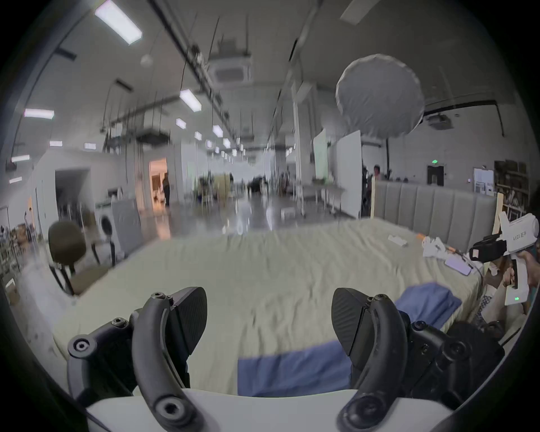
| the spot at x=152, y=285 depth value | 20.8 inches |
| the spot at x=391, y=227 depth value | 40.4 inches |
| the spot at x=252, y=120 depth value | 295.1 inches |
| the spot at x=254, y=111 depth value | 288.1 inches |
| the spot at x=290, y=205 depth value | 214.0 inches |
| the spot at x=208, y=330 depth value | 13.9 inches |
